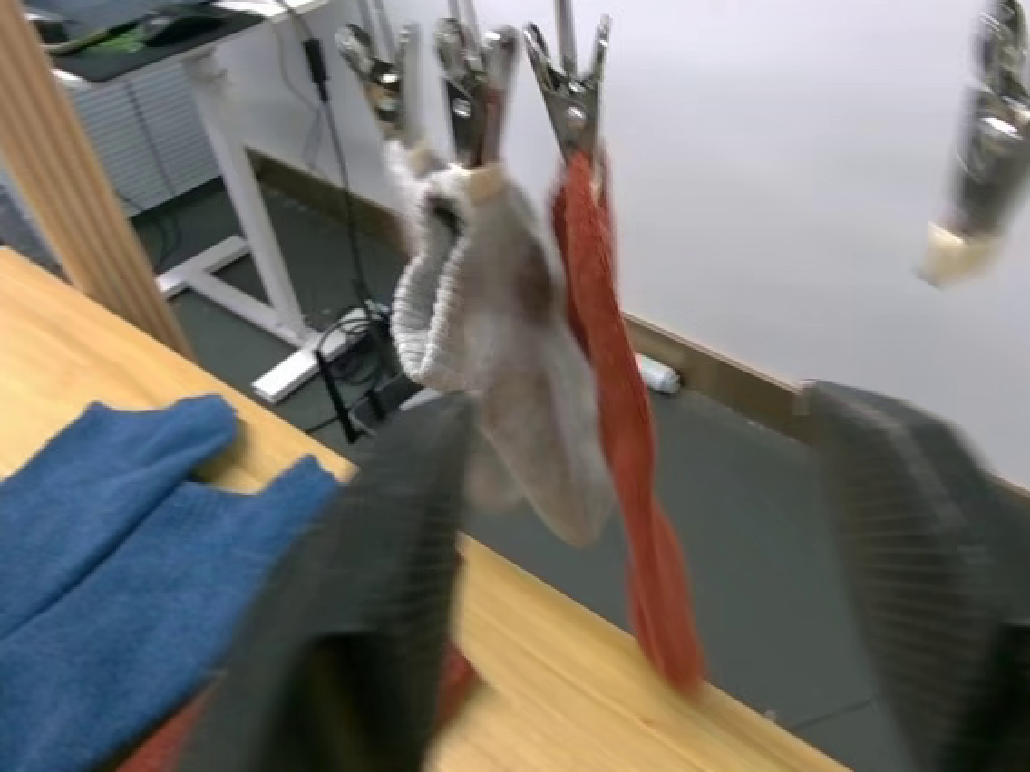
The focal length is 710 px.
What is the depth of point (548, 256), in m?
0.263
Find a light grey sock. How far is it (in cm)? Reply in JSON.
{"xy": [481, 328], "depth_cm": 25.2}
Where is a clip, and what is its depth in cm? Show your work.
Pixel: (477, 69)
Opposite edges: (476, 44), (476, 165)
Size in the image = 165 - 44 = 121 px
Physical size ~ 3.7 cm
Distance from the camera = focal length * physical size / size in the image = 710 * 3.7 / 121 = 21.7 cm
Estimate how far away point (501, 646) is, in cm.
27.6
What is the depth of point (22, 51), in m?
0.407
